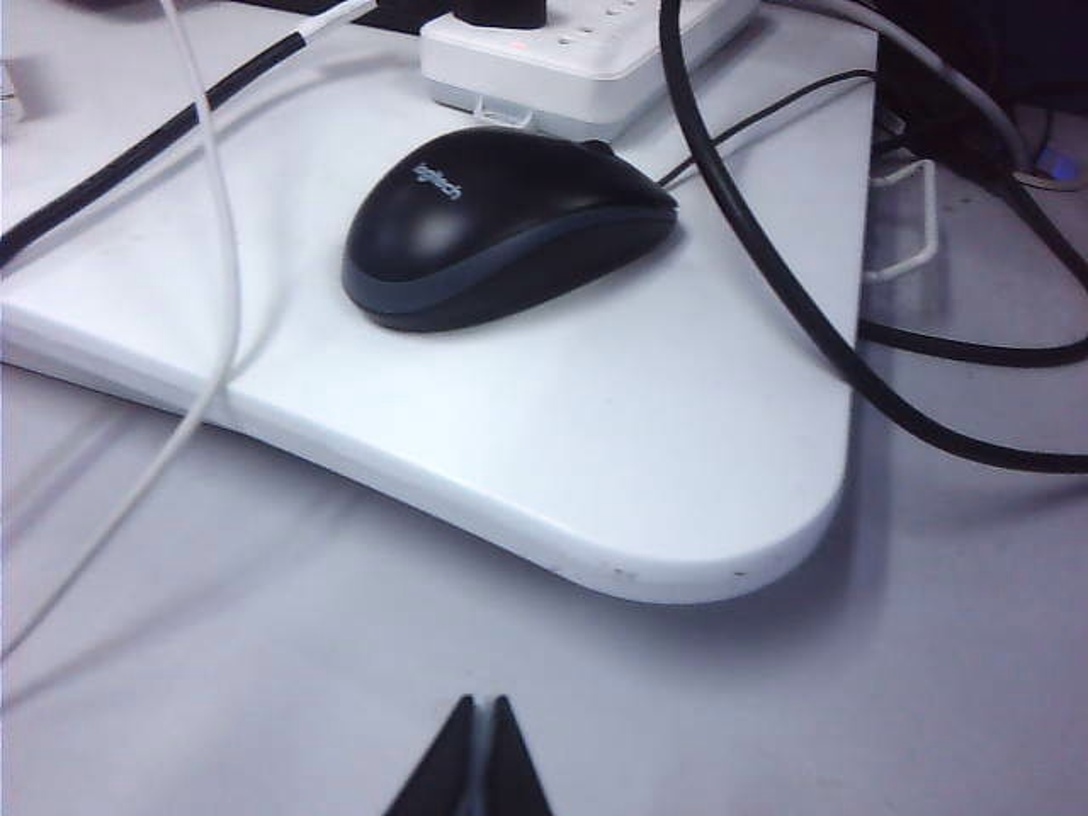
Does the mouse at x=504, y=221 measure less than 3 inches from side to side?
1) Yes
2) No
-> 1
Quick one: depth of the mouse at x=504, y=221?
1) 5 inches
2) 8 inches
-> 2
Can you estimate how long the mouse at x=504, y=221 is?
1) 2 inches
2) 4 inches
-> 2
